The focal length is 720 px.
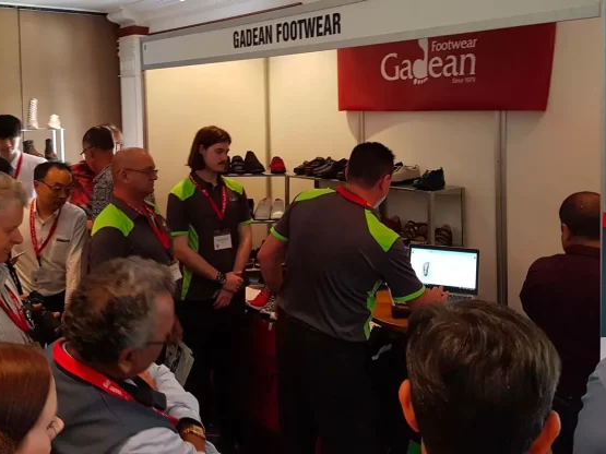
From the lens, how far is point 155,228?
2908 millimetres

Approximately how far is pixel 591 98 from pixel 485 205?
787 millimetres

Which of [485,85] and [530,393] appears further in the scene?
[485,85]

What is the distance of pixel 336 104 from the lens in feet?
15.3

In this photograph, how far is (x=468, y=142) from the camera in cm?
380

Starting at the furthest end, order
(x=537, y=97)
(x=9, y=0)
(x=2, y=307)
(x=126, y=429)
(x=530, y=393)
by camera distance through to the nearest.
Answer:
(x=9, y=0), (x=537, y=97), (x=2, y=307), (x=126, y=429), (x=530, y=393)

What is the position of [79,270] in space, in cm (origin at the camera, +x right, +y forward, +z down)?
(-95, 309, 18)

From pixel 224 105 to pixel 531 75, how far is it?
2173mm

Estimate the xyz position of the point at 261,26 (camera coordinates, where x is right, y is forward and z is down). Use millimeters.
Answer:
(-174, 3030, -842)

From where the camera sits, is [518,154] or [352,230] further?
[518,154]

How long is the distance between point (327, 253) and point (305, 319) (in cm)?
26

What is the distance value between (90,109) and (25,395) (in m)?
6.56

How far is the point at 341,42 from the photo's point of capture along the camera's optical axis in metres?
2.62

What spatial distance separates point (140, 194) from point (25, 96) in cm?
453

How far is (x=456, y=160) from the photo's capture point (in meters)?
3.88

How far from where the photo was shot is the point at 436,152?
13.1ft

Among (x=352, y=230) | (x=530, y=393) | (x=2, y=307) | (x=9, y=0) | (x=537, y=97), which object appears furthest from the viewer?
(x=9, y=0)

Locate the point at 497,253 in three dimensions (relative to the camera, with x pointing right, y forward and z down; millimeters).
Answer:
(1005, 3699, 138)

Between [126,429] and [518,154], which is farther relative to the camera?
[518,154]

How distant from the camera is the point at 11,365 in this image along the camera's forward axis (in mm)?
1008

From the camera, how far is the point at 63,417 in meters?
1.29

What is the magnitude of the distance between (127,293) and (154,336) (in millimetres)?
103

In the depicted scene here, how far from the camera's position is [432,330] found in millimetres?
918
